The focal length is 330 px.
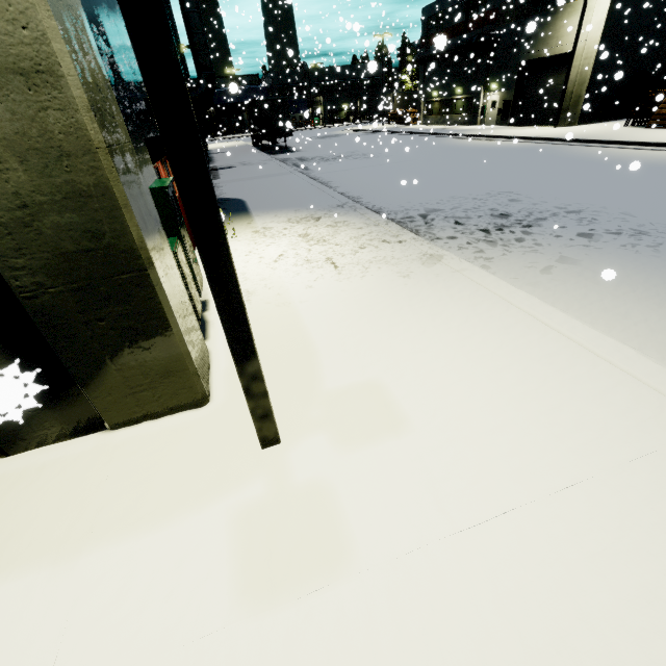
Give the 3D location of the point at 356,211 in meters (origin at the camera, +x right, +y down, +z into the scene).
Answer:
(0.67, -3.48, 9.55)

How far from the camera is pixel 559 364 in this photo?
141 inches

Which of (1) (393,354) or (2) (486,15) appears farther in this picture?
(2) (486,15)

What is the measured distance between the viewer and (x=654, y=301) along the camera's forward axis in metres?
4.90

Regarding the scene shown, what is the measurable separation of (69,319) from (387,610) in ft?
10.1

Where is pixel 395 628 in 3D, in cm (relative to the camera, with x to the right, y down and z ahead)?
(36, 168, 190)

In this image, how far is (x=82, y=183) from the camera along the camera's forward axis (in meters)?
2.26

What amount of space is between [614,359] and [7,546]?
18.5ft

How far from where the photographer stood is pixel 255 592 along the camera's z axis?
2.09 m

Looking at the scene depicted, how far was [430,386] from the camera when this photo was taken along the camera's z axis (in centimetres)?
345

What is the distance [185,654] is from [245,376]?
64.1 inches

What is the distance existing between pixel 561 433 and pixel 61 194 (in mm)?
4248

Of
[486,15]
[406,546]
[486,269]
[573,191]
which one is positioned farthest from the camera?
[486,15]

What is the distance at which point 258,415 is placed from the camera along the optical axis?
2771 millimetres

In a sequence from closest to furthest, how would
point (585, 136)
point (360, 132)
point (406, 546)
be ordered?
point (406, 546)
point (585, 136)
point (360, 132)

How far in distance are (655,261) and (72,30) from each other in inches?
330

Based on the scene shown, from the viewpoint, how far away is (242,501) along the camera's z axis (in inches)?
102

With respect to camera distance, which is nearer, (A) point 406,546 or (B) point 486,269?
(A) point 406,546

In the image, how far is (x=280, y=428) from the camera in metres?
3.17

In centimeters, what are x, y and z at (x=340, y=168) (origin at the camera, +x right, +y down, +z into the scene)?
(44, -929, 1875)

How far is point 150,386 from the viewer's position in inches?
126

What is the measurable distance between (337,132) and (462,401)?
52.8 meters

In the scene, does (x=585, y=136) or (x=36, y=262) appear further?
(x=585, y=136)
